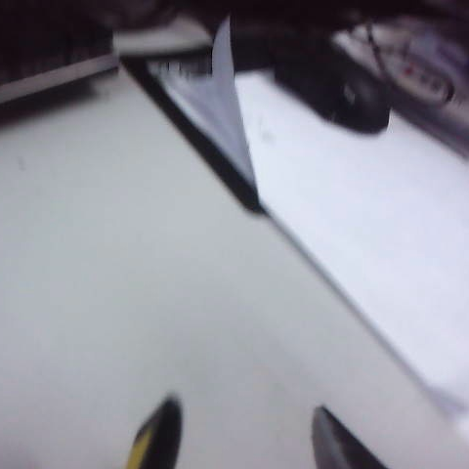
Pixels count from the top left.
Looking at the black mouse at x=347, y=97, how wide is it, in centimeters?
Roughly 5.1cm.
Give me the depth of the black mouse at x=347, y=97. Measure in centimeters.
Roughly 36.3cm.
